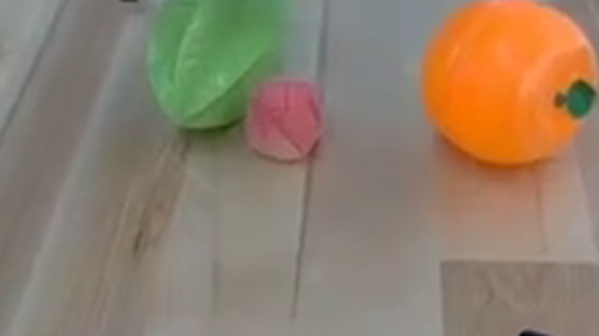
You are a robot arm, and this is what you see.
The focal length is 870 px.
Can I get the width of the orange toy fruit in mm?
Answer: about 54 mm
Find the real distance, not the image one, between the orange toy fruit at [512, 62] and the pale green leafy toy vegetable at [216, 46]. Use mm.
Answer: about 104 mm
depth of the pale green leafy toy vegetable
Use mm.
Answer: about 317 mm
